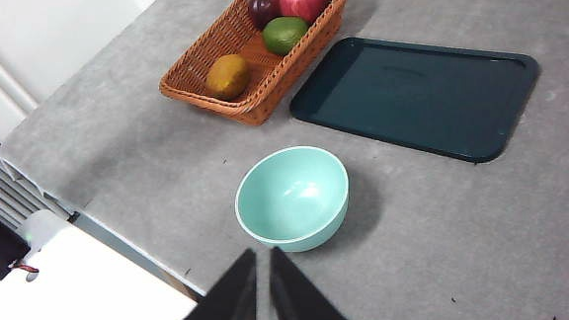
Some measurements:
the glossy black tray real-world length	26.9 centimeters
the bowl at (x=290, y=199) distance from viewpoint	50.5 centimeters
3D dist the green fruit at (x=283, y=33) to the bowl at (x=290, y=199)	26.2 centimeters
